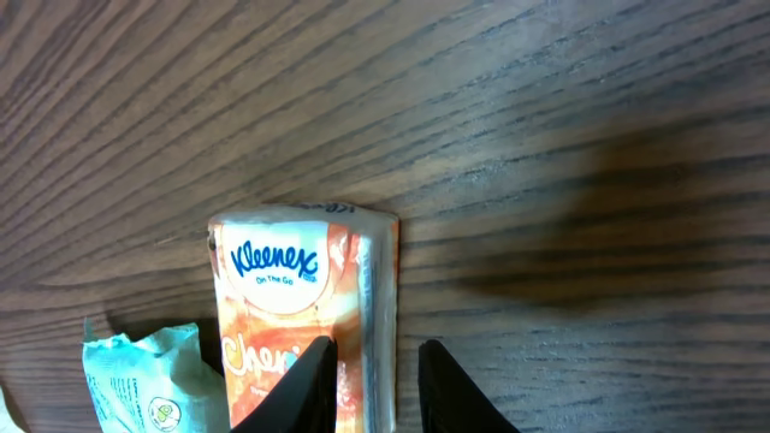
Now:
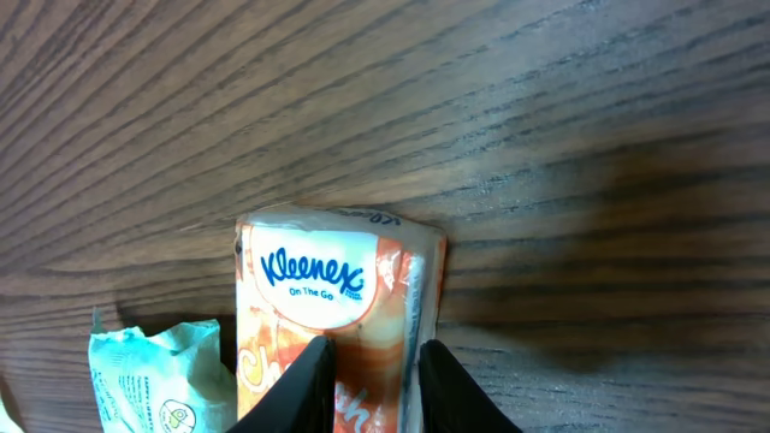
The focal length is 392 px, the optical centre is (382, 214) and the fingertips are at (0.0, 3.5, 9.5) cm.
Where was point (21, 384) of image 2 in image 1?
[24, 392]
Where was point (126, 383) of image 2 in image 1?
[117, 384]
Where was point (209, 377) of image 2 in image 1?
[192, 374]
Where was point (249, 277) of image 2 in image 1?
[222, 271]
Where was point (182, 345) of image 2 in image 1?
[164, 348]
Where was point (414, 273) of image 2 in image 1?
[363, 253]
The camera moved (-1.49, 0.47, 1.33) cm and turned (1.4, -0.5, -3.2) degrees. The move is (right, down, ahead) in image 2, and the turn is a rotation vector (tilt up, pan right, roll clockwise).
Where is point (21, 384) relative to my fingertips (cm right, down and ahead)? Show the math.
Match in image 1: (24, 392)
Lens distortion: small
Without the rotation = (24, 392) rotated by (-1.4, 0.5, 3.2) degrees = (17, 382)
Parallax in x = 17 − 21 = -4 px, too small to triangulate
Depth by eye ≈ 22.8 cm
Right of the camera ≈ -21.2 cm
Down from the camera ≈ 10.0 cm
Offset = (right, down, depth) − fingertips = (-21.2, 10.0, 22.8) − (0.0, 3.5, 9.5) = (-21.2, 6.5, 13.3) cm
Between the fingers? no
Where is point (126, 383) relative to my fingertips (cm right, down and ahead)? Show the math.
Match in image 1: (117, 384)
Lens distortion: small
Without the rotation = (117, 384) rotated by (-1.4, 0.5, 3.2) degrees = (110, 379)
Parallax in x = 110 − 126 = -16 px
Pixels from centre = 110 − 382 = -272 px
Depth = (focal length × move right − pixels from centre × move ahead) ÷ parallax = (392 × (-1.49) − (-272) × 1.33) ÷ (-16) = (-584.08 − (-361.76)) ÷ (-16) = -222.32 ÷ (-16) = 13.9 cm
Right of the camera ≈ -9.2 cm
Down from the camera ≈ 6.1 cm
Offset = (right, down, depth) − fingertips = (-9.2, 6.1, 13.9) − (0.0, 3.5, 9.5) = (-9.2, 2.6, 4.4) cm
Between the fingers? no
